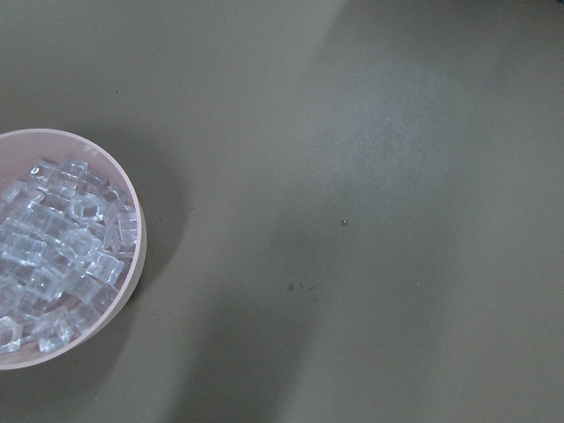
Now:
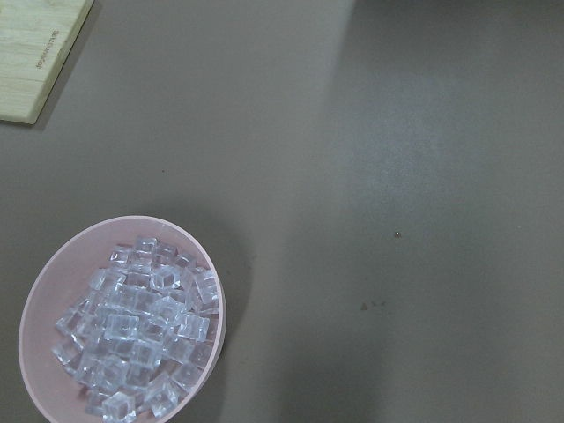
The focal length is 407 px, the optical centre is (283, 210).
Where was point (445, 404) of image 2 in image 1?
[343, 399]
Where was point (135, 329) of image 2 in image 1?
[39, 254]
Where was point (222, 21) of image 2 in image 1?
out of view
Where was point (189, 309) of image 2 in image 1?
[106, 247]
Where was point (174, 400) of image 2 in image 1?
[64, 338]
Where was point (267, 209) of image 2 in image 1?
[219, 162]
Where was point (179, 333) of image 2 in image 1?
[88, 270]
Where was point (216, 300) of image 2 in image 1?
[135, 245]
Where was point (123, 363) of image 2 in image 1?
[19, 287]
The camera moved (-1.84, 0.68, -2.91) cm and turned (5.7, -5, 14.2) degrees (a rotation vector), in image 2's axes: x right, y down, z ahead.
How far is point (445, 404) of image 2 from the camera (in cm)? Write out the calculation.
Match in image 1: (343, 399)
Lens distortion: small
Corrected for the turn = (343, 399) rotated by (-5.7, 5, -14.2) degrees = (437, 428)
Shift in y = 428 - 404 = 24 px
Pixels from centre = 428 - 210 = 218 px
Depth = (focal length * move down - pixels from centre * move ahead) / shift = (407 * 0.68 - 218 * (-2.91)) / 24 = (276.76 - (-634.38)) / 24 = 911.14 / 24 = 38.0 cm
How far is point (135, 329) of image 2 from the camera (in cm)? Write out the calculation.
Match in image 1: (39, 254)
Lens distortion: small
Corrected for the turn = (39, 254) rotated by (-5.7, 5, -14.2) degrees = (102, 346)
Shift in x = 102 - 135 = -33 px
Pixels from centre = 102 - 283 = -181 px
Depth = (focal length * move right - pixels from centre * move ahead) / shift = (407 * (-1.84) - (-181) * (-2.91)) / (-33) = (-748.88 - 526.71) / (-33) = -1275.59 / (-33) = 38.7 cm
